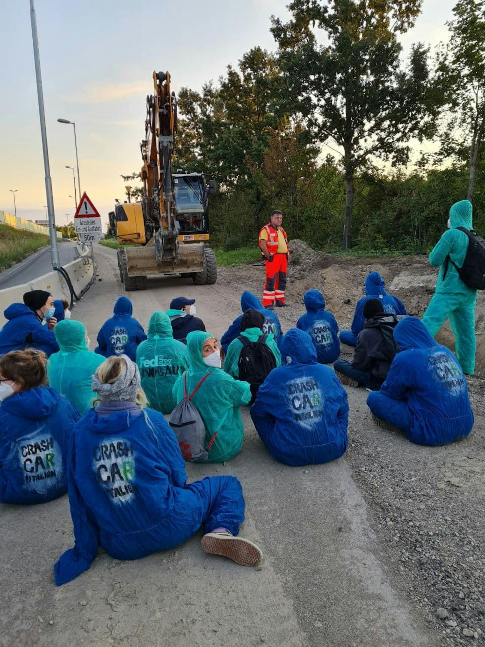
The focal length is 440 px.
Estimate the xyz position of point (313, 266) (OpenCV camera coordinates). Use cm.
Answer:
(229, -184, 1422)

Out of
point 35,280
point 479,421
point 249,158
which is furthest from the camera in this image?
point 249,158

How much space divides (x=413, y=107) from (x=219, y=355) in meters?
17.4

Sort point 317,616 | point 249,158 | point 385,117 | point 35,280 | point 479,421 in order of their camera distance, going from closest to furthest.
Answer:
point 317,616
point 479,421
point 35,280
point 385,117
point 249,158

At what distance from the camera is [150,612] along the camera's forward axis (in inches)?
91.7

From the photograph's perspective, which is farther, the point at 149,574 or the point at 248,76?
the point at 248,76

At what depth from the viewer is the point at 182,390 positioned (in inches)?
148

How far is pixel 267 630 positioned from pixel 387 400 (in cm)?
248

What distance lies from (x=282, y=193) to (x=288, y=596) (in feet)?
64.0

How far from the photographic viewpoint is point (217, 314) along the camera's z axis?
9742mm

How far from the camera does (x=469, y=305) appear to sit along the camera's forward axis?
18.4 ft

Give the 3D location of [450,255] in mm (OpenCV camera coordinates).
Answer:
(2598, -853, 5496)

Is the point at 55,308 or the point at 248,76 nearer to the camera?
the point at 55,308

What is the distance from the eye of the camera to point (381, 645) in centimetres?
208

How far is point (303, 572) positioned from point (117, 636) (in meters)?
1.06

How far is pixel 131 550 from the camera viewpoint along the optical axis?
8.71ft

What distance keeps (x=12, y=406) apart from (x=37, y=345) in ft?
6.96

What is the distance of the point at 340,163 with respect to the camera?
18.8m

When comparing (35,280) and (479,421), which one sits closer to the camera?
(479,421)

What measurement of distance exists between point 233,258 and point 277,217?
1107 cm

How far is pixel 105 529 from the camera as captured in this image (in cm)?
257

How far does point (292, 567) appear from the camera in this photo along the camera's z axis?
2.61 m

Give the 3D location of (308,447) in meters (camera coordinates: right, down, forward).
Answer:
(0.55, 1.02, 3.63)
